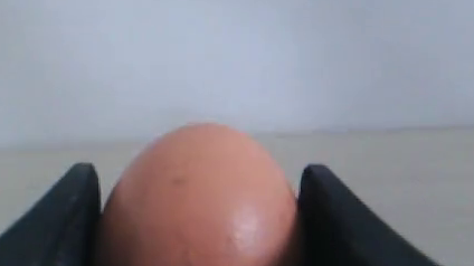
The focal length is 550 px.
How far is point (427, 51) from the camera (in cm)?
42.5
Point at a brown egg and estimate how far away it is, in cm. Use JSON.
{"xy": [198, 260], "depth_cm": 8.6}
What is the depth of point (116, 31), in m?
0.517
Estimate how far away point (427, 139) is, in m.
0.445
